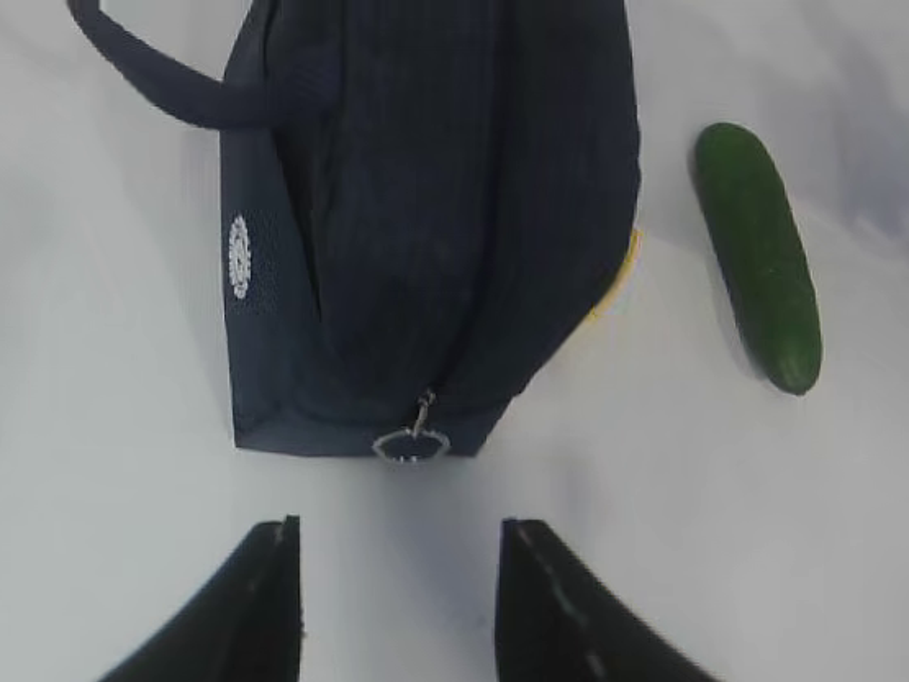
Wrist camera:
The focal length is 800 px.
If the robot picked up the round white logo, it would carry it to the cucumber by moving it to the right in the frame.
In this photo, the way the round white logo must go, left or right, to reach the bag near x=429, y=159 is right.
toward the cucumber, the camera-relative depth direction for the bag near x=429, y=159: farther
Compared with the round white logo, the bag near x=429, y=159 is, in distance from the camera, closer.
